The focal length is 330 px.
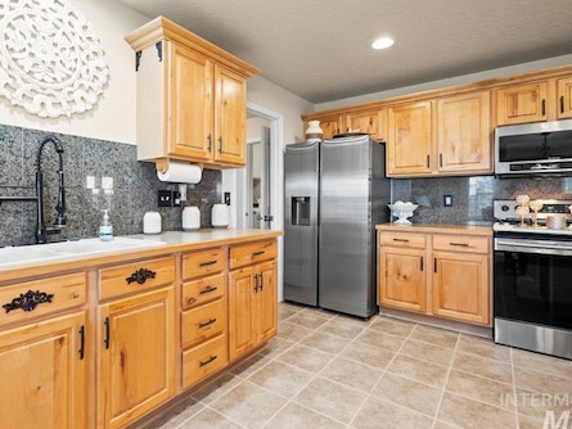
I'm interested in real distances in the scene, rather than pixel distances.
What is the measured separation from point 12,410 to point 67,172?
1183 millimetres

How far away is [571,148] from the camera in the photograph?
288 cm

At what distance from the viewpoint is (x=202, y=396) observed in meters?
1.96

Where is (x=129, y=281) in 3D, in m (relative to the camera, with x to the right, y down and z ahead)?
(-0.74, 0.31, 1.45)

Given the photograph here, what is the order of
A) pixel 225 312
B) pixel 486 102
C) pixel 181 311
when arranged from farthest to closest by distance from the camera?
pixel 486 102 → pixel 225 312 → pixel 181 311

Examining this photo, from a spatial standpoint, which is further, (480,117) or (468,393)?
(480,117)

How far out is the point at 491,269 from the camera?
2.96 m

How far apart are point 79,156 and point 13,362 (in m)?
1.16

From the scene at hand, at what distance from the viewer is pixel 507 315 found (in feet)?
9.52

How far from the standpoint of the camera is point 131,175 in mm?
2101

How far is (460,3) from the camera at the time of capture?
2.24 m

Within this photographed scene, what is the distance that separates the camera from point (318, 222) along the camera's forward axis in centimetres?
352

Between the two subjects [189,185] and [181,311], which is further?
[189,185]

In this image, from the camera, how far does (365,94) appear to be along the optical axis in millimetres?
4093

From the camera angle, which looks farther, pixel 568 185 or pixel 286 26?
pixel 568 185

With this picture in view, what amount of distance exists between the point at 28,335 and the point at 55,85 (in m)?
1.33

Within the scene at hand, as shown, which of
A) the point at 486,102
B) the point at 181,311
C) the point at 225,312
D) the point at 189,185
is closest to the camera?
the point at 181,311

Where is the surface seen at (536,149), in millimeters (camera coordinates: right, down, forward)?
(2042, -552, 2973)

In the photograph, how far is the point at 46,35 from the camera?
5.20 ft

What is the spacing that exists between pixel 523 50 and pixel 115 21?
3322 mm

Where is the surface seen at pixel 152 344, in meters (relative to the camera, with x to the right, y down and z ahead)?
(-0.67, 0.64, 1.58)

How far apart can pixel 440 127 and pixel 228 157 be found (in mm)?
2160

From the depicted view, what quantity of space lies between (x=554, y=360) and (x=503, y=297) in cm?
49
